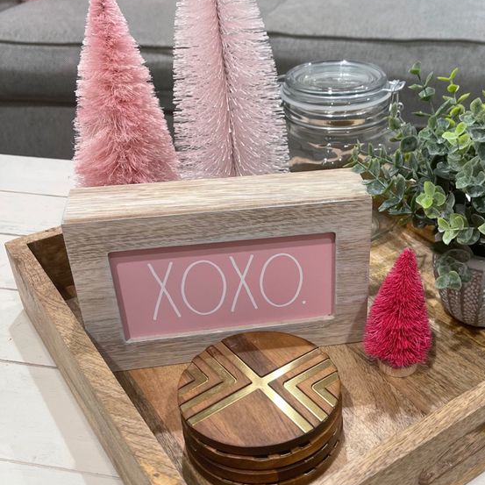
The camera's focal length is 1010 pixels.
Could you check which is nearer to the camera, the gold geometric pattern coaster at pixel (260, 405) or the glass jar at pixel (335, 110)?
The gold geometric pattern coaster is closer to the camera.

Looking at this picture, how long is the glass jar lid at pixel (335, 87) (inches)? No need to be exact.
Best guess, 4 in.

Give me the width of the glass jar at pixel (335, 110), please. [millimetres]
Somewhere near 108 mm.

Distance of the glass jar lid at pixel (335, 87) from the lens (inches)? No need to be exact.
It's about 35 in away.

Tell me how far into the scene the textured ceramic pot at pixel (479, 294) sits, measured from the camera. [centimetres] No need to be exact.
That's 80 cm.

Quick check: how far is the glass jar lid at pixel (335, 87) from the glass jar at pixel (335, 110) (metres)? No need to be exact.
About 0.03 m, straight-line.

